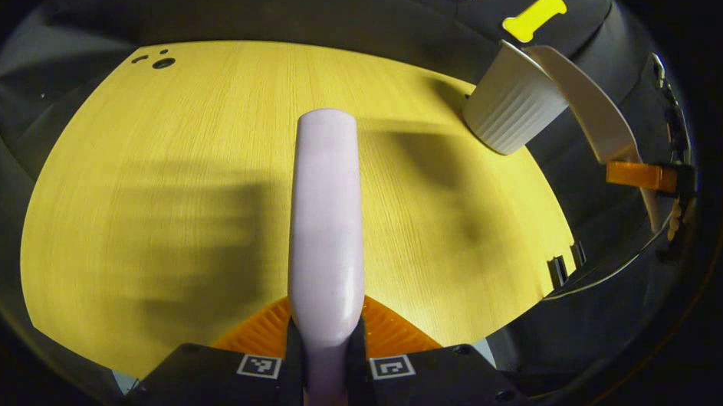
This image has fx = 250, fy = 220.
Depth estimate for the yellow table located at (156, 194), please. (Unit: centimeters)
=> 20.8
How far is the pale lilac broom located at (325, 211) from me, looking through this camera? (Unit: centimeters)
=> 12.0
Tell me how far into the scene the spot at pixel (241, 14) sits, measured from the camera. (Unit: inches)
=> 12.8
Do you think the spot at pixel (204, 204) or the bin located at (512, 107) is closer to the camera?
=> spot at pixel (204, 204)
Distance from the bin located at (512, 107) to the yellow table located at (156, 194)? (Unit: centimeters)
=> 59.7
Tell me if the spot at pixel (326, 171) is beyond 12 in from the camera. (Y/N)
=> N
